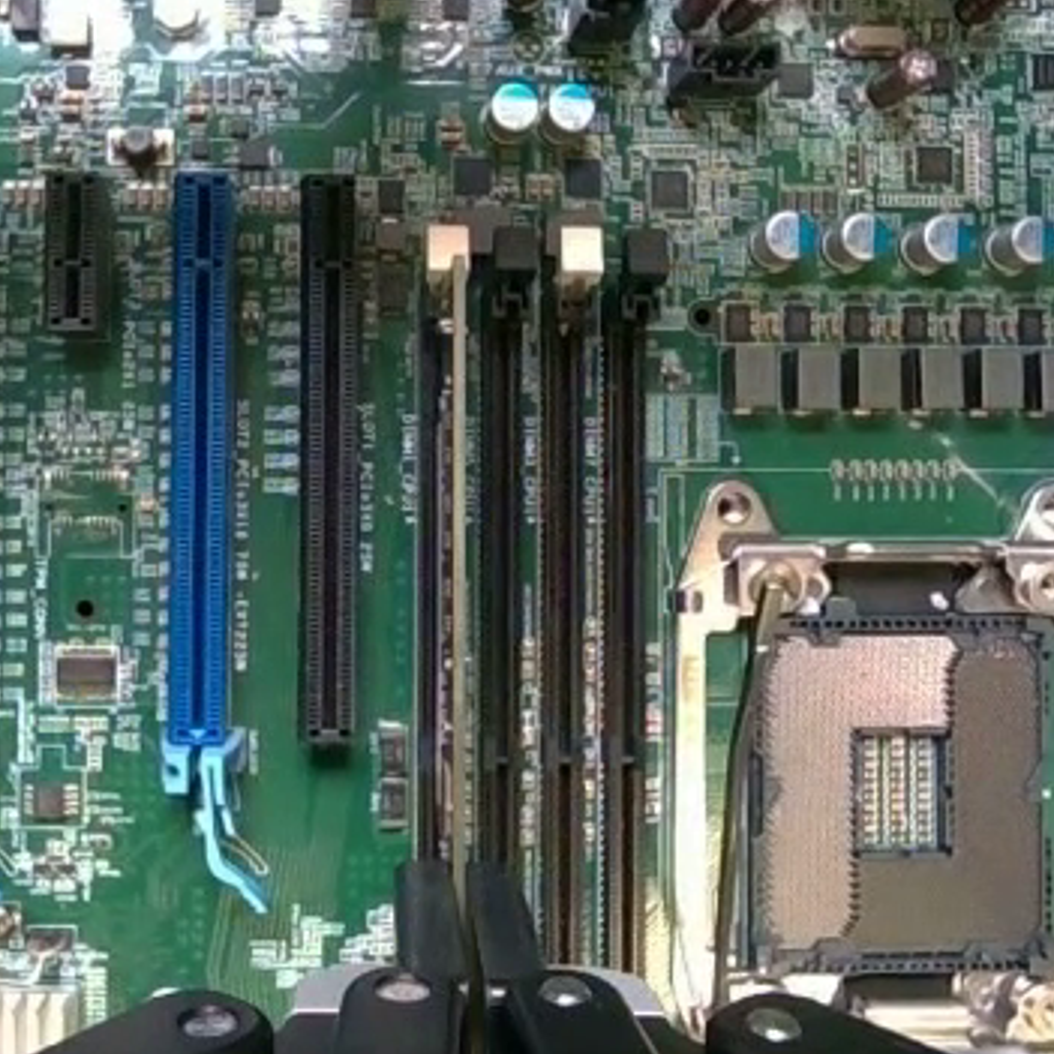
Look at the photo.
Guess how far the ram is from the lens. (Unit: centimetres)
19.5 cm
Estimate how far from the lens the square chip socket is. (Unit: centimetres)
19.8 cm
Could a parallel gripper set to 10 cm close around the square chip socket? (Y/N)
Y
